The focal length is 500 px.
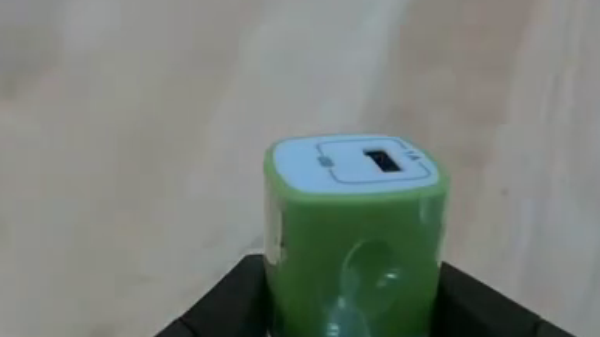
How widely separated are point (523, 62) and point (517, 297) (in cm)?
8.3

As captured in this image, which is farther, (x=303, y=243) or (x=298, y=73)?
(x=298, y=73)

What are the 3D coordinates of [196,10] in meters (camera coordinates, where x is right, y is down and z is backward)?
(-0.036, -0.055, -0.176)

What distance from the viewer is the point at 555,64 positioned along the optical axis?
0.604ft

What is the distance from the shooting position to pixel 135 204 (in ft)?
0.51

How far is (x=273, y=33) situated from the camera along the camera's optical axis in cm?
17.7

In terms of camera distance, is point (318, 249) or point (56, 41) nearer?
point (318, 249)

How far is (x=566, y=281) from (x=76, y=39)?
18.1 centimetres

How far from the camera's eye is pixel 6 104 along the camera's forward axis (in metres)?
0.16

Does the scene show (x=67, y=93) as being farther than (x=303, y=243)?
Yes

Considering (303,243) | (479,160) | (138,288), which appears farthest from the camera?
(479,160)

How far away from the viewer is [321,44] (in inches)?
6.99

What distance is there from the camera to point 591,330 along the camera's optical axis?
159mm

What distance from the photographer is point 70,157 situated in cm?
15.8

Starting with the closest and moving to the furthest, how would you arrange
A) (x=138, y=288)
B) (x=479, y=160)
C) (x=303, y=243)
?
(x=303, y=243) → (x=138, y=288) → (x=479, y=160)

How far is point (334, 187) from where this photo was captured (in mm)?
78

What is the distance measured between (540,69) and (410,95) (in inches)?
1.98

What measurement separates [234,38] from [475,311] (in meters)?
0.13

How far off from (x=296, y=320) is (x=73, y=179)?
0.340ft

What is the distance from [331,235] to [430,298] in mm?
23

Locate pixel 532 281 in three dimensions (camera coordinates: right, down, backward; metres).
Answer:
(0.075, 0.037, -0.161)

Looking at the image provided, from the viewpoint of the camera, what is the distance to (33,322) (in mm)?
144

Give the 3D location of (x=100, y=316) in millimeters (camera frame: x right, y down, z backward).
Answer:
(-59, 44, -146)
